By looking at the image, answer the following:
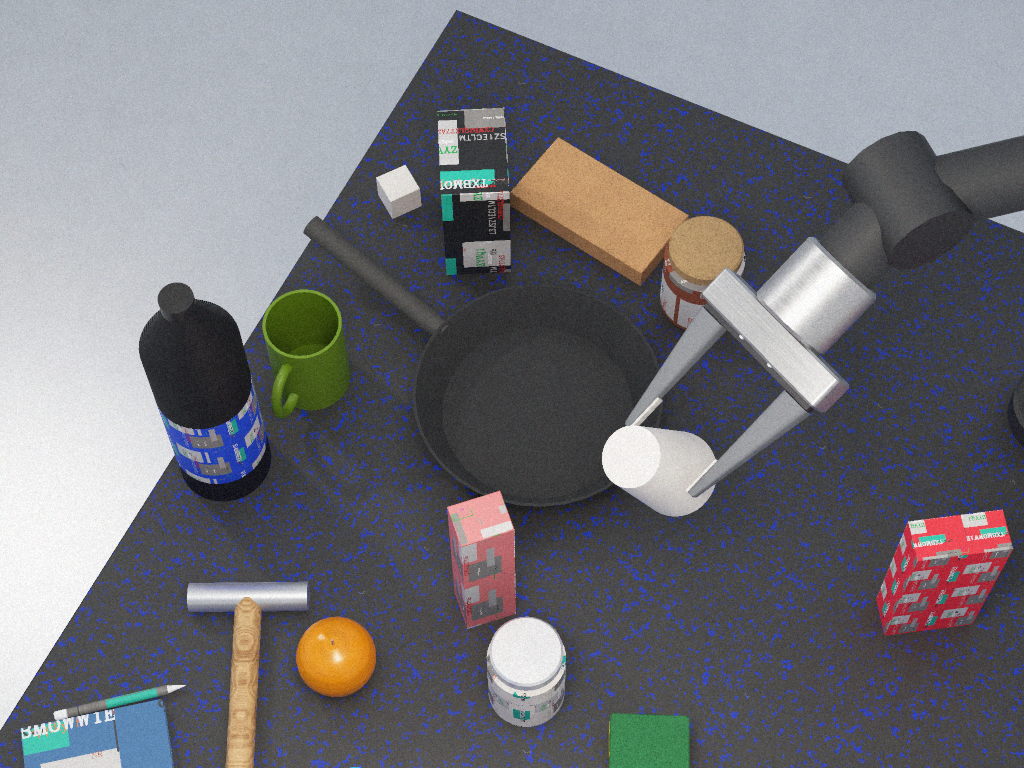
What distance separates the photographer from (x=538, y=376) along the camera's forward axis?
197.5 cm

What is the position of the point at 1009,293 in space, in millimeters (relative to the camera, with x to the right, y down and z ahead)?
(500, -91, 2019)

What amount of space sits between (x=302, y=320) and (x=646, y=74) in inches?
45.99

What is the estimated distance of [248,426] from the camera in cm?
182.5

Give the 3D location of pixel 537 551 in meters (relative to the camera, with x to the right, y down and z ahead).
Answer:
(0.024, 0.158, 1.893)

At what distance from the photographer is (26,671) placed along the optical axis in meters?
2.548

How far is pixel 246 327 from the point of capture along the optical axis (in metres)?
2.778

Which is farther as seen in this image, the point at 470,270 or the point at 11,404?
the point at 11,404

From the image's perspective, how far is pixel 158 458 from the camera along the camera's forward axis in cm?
268.6

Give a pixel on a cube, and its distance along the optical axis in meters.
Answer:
(398, 191), 2.041 meters

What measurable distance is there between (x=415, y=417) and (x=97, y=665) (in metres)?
0.372

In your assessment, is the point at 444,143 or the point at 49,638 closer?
the point at 444,143

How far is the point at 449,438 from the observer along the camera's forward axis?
1944mm

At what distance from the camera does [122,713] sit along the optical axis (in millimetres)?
1808

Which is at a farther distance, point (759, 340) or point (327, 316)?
point (327, 316)

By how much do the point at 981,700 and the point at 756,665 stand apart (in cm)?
20.5

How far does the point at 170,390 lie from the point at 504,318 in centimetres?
39.7

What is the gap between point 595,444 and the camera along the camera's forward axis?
6.364ft
